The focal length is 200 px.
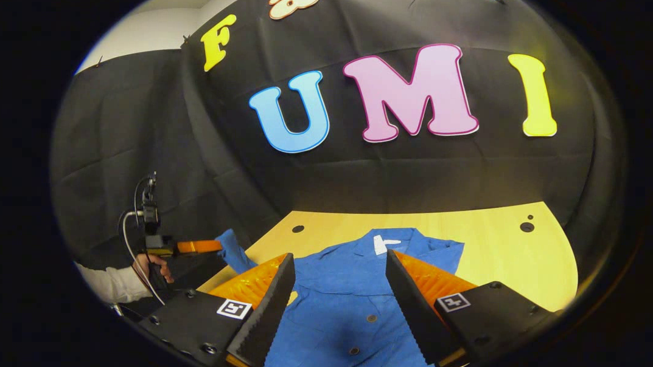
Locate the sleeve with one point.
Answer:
(229, 250)

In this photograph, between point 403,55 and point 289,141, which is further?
point 289,141

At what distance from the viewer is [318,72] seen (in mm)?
542

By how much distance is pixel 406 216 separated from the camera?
26.44 inches

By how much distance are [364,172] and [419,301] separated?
2.025 ft

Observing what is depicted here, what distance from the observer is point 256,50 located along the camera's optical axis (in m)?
0.553

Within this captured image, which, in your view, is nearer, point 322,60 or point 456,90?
point 456,90

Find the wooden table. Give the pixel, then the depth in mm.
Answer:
[492, 245], 369 mm

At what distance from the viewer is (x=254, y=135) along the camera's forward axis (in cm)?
78.5

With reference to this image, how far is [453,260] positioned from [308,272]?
1.334 feet

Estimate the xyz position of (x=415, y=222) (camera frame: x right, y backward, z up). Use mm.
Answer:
(309, -620, -156)

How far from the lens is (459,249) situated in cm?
40.6

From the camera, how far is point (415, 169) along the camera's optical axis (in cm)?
58.1

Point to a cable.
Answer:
[125, 239]

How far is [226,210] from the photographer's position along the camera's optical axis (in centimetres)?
93.8

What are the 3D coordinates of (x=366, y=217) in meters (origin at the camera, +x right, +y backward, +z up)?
(0.156, -0.739, -0.154)

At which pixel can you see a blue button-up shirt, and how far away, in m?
(339, 306), 0.364 m

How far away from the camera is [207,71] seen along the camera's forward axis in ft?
2.142

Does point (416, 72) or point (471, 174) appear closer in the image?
point (416, 72)

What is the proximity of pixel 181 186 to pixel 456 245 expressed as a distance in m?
1.148

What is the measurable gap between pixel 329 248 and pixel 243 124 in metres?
0.675
